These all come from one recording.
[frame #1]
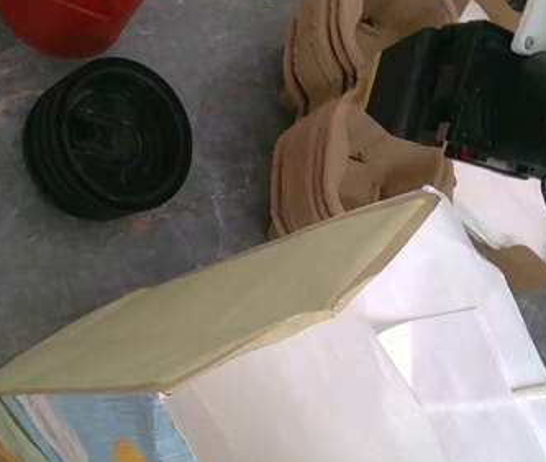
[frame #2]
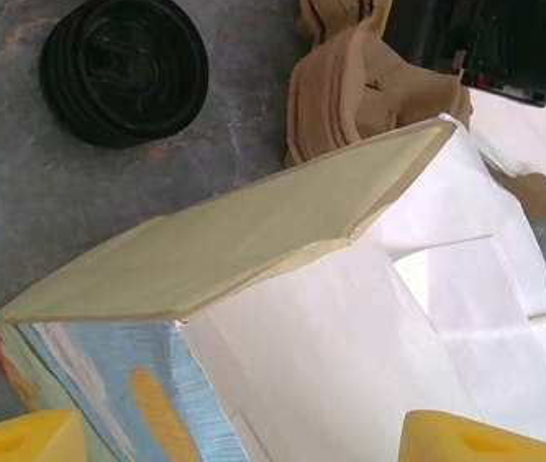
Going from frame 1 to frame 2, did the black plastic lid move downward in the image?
no

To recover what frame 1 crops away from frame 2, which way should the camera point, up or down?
down

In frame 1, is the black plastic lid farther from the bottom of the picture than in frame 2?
no

